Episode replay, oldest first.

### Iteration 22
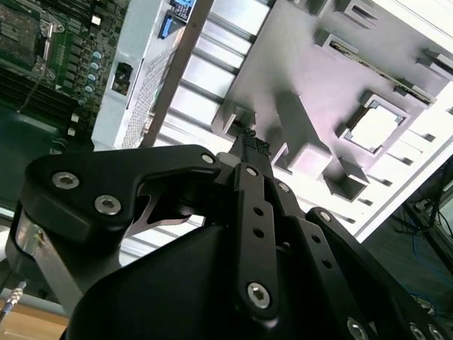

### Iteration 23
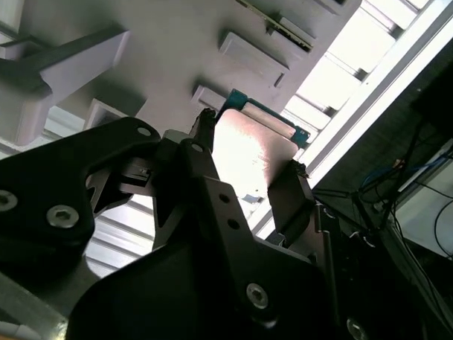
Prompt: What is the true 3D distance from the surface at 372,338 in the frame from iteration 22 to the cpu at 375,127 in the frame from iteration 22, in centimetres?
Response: ~33.2 cm

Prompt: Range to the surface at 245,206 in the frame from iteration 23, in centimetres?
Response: The depth is 33.5 cm.

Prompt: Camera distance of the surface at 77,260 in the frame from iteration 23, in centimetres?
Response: I'd estimate 6.4 cm.

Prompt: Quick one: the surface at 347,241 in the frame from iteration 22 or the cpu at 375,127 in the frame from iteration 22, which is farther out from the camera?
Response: It would be the cpu at 375,127 in the frame from iteration 22.

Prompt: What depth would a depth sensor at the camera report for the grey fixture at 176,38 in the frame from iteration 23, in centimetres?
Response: The grey fixture at 176,38 in the frame from iteration 23 sits about 23.3 cm away.

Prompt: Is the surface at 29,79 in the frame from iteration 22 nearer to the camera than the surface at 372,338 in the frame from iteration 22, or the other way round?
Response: the surface at 372,338 in the frame from iteration 22

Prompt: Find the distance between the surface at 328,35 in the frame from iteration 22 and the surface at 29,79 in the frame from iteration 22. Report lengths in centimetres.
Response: Around 33.1 cm.

